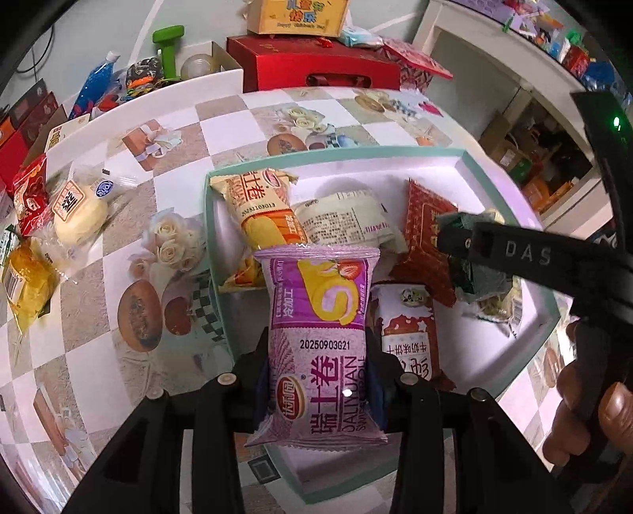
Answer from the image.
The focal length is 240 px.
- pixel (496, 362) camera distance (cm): 15.9
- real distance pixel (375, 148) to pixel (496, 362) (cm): 22.4
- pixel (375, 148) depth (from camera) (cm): 20.2
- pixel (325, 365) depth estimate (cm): 8.4
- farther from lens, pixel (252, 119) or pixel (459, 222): pixel (252, 119)
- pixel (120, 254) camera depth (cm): 15.2
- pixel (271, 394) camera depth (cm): 8.4
